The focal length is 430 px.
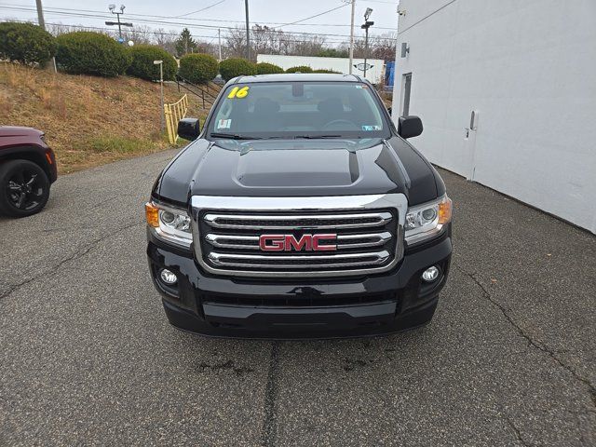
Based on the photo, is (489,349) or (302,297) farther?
(489,349)

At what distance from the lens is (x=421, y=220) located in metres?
2.39

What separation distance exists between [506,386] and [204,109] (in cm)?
2316

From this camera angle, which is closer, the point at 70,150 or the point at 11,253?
the point at 11,253

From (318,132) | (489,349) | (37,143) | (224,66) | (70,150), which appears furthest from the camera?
(224,66)

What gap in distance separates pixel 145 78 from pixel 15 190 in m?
19.9

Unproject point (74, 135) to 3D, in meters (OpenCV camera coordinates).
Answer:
(-6.84, -2.70, 13.20)

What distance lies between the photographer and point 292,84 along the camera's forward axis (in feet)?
13.1

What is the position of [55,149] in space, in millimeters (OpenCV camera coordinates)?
(-6568, -2004, 11641)

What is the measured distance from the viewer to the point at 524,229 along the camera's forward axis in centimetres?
534

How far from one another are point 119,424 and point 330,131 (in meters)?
2.43

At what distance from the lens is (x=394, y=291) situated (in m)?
2.28

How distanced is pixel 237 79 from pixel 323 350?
2862mm

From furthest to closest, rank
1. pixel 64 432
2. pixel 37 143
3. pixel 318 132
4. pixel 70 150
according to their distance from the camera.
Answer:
pixel 70 150
pixel 37 143
pixel 318 132
pixel 64 432

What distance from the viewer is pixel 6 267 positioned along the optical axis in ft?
13.7

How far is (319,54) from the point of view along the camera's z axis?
65.1m

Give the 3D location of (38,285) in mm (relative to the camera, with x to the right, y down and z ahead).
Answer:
(-2293, 547, 3801)

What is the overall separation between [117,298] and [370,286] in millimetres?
2305

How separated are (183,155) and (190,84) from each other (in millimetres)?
27277

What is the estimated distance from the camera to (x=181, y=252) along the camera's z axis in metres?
2.36

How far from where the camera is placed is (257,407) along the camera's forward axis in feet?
7.68

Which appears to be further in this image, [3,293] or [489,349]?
[3,293]

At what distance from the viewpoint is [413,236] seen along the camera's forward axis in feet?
7.71
